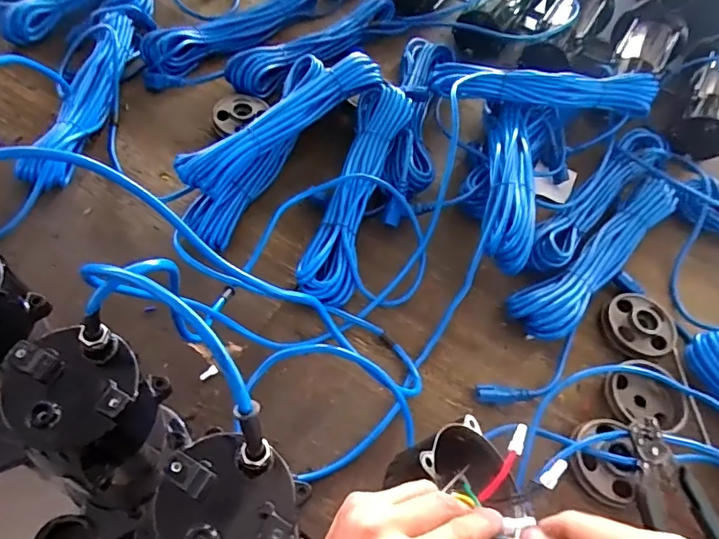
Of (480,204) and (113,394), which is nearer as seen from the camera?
(113,394)

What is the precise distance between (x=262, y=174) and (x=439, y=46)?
439 millimetres

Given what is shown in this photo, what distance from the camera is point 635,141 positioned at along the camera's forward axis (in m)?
0.874

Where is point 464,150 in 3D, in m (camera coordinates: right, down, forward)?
(0.164, -0.189, 0.845)

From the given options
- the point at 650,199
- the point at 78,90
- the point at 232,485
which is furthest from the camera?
the point at 650,199

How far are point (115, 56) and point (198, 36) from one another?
138 mm

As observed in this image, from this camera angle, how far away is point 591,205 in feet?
2.615

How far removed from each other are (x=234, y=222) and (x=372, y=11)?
1.738 feet

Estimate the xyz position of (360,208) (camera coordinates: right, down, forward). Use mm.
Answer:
(0, -82, 698)

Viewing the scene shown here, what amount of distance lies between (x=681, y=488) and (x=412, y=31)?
849 mm

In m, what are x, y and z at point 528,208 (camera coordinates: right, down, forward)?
(0.210, -0.077, 0.672)

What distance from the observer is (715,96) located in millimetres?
931

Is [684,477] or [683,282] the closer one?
[684,477]

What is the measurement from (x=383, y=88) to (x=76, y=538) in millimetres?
666

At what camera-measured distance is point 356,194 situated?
2.307ft

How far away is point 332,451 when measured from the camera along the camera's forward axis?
1.877ft

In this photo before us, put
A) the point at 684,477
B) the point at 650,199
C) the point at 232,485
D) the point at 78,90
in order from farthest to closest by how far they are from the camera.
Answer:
1. the point at 650,199
2. the point at 78,90
3. the point at 684,477
4. the point at 232,485

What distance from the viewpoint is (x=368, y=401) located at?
2.027ft

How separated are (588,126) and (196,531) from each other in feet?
2.978

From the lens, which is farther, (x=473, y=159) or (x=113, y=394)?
(x=473, y=159)

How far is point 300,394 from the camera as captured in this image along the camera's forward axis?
23.17 inches

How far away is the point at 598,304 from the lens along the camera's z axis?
72.6cm

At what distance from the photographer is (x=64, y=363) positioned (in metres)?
0.338
